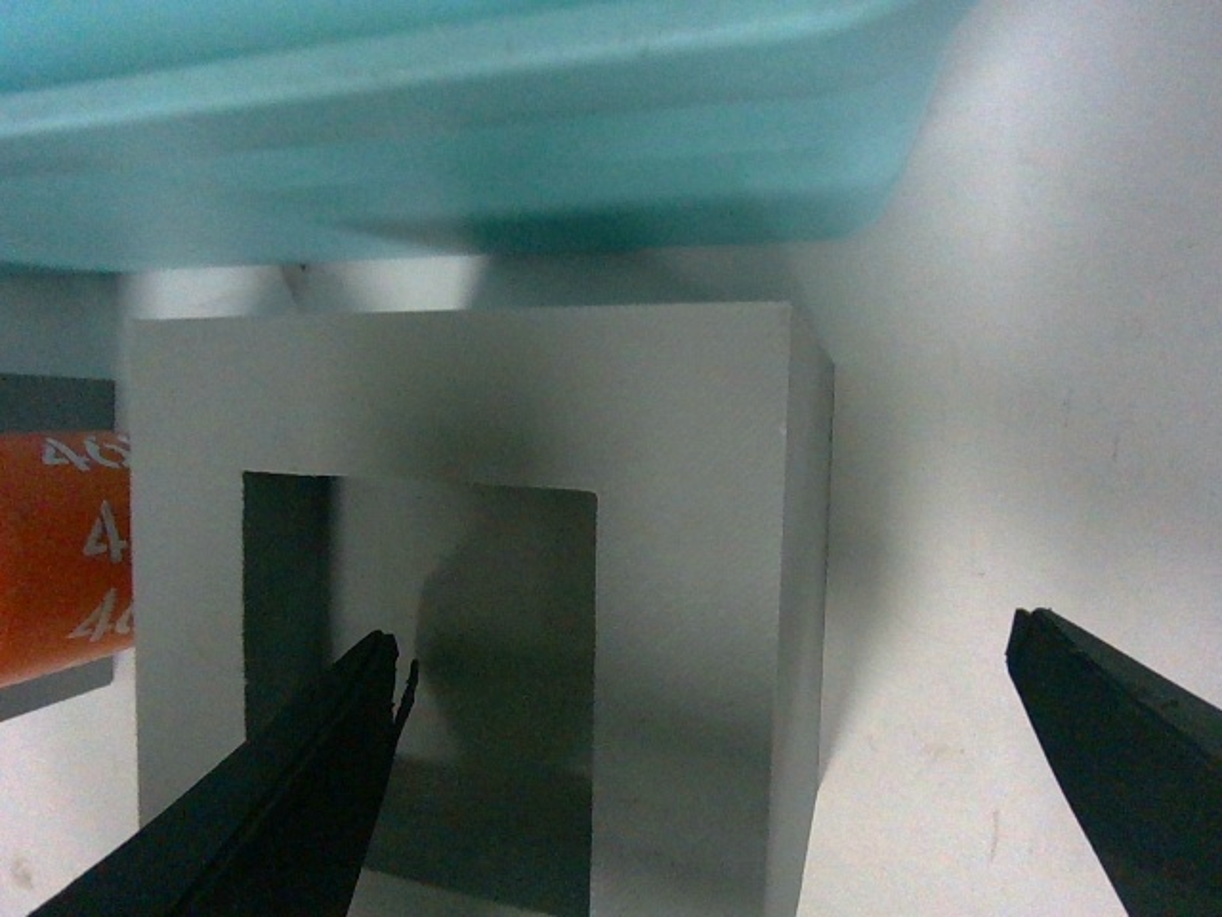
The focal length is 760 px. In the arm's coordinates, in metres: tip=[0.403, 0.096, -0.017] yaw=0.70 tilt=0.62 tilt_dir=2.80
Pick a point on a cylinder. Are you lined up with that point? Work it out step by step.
Cylinder: at (58, 554)
Where the gripper would land if lowered vertically: (671, 638)
Offset right in the image ~ -0.111 m
Offset up in the image ~ 0.005 m
Image right, in the arm's axes = (cos(yaw), sin(yaw)) = (cos(0.70), sin(0.70)) = (0.765, 0.644)
Image up, in the arm's axes = (-sin(yaw), cos(yaw)) = (-0.644, 0.765)
Move = offset right * image right + offset up * image up = -0.111 * (0.765, 0.644) + 0.005 * (-0.644, 0.765) = (-0.088, -0.068) m
Target = tip + move = (0.403, 0.096) + (-0.088, -0.068) = (0.315, 0.028) m
Length of the move = sqrt((-0.088)**2 + (-0.068)**2) = 0.111 m
Lined up (within 0.02 m)? 0.111 >= 0.02, so no
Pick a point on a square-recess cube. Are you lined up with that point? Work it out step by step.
Square-recess cube: at (669, 461)
Where the gripper would land if lowered vertically: (671, 638)
Offset right in the image ~ 0.004 m
Offset up in the image ~ 0.022 m
Image right, in the arm's axes = (cos(yaw), sin(yaw)) = (cos(0.70), sin(0.70)) = (0.765, 0.644)
Image up, in the arm's axes = (-sin(yaw), cos(yaw)) = (-0.644, 0.765)
Move = offset right * image right + offset up * image up = 0.004 * (0.765, 0.644) + 0.022 * (-0.644, 0.765) = (-0.011, 0.019) m
Target = tip + move = (0.403, 0.096) + (-0.011, 0.019) = (0.392, 0.115) m
Length of the move = sqrt((-0.011)**2 + 0.019**2) = 0.022 m
Lined up (within 0.02 m)? 0.022 >= 0.02, so no
